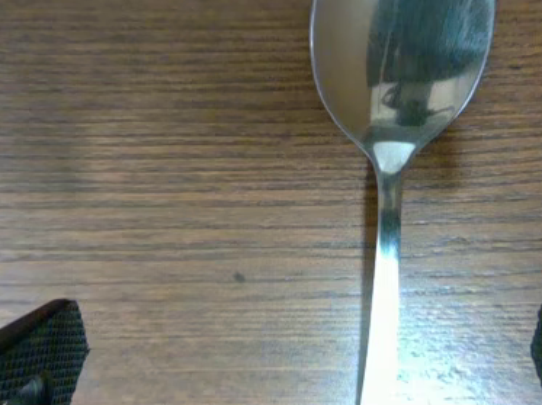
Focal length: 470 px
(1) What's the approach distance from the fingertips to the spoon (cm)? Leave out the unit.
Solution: 2.8
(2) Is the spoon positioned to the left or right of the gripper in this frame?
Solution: right
